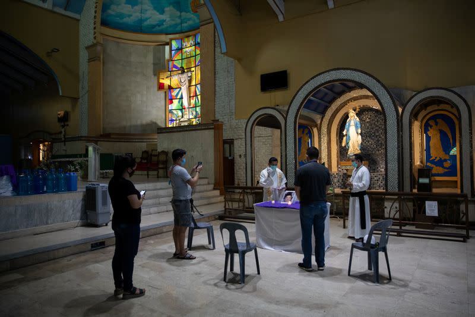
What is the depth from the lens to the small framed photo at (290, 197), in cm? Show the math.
Edges: (280, 201), (298, 201)
Real span across the view: about 32.3 cm
Span in the image = 298 - 280 = 18 px
Focal length: about 330 px
Depth = focal length * real span / span in the image = 330 * 32.3 / 18 = 592.2 cm
